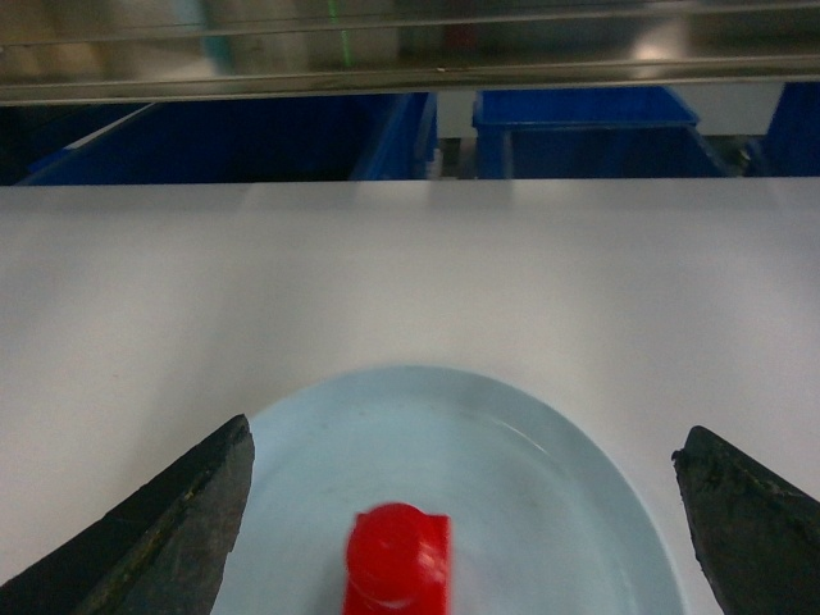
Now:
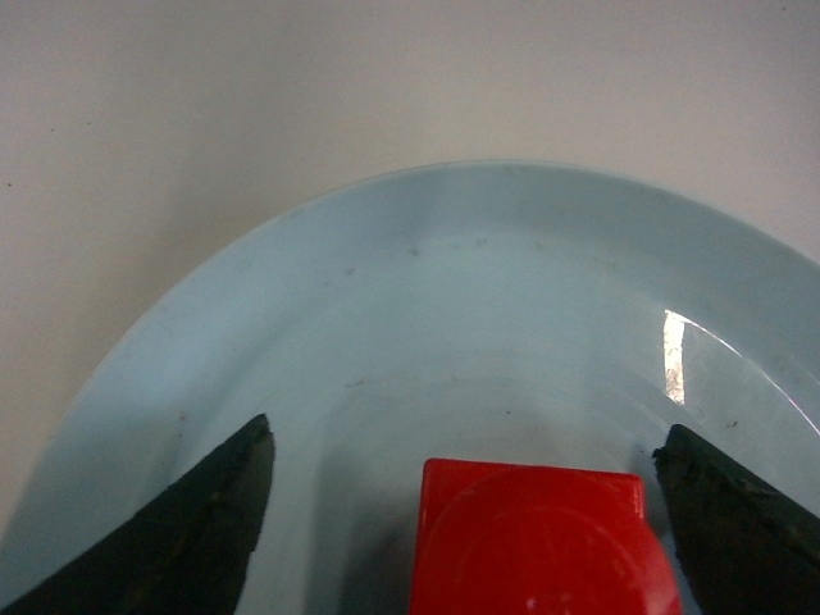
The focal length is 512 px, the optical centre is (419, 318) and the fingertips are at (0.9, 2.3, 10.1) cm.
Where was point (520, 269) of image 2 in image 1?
[421, 421]
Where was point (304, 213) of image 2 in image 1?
[300, 393]
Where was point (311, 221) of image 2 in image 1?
[304, 397]
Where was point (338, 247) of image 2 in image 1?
[319, 412]
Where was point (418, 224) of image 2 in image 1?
[364, 397]
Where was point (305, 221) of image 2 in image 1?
[301, 398]
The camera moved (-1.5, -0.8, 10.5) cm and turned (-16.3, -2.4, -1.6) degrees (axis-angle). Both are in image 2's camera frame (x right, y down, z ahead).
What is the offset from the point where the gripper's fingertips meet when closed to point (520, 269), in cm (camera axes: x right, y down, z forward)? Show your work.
In image 1: (421, 421)
Lens distortion: small
Without the rotation = (421, 421) rotated by (16.3, 2.4, 1.6) degrees = (442, 274)
Disparity in x = 442 - 520 = -78 px
Pixels from centre = 442 - 419 = 23 px
Depth = (focal length * move right - pixels from centre * move ahead) / disparity = (512 * (-1.5) - 23 * 10.5) / (-78) = (-768 - 241.5) / (-78) = -1009.5 / (-78) = 12.9 cm
Right of the camera = (x - centre x) * depth / focal length = (520 - 419) * 12.9 / 512 = 2.5 cm
Down from the camera = (y - centre y) * depth / focal length = (269 - 318) * 12.9 / 512 = -1.2 cm
Offset = (right, down, depth) - fingertips = (2.5, -1.2, 12.9) - (0.9, 2.3, 10.1) = (1.6, -3.5, 2.8) cm
Is that point where the fingertips would close? no
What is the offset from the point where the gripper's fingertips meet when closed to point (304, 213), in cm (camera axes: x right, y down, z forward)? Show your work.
In image 1: (300, 393)
Lens distortion: small
Without the rotation = (300, 393) rotated by (16.3, 2.4, 1.6) degrees = (323, 243)
Disparity in y = 243 - 213 = 30 px
Pixels from centre = 243 - 318 = -75 px
Depth = (focal length * move down - pixels from centre * move ahead) / disparity = (512 * (-0.8) - (-75) * 10.5) / 30 = (-409.6 - (-787.5)) / 30 = 377.9 / 30 = 12.6 cm
Right of the camera = (x - centre x) * depth / focal length = (304 - 419) * 12.6 / 512 = -2.8 cm
Down from the camera = (y - centre y) * depth / focal length = (213 - 318) * 12.6 / 512 = -2.6 cm
Offset = (right, down, depth) - fingertips = (-2.8, -2.6, 12.6) - (0.9, 2.3, 10.1) = (-3.7, -4.9, 2.5) cm
Is that point where the fingertips would close? no
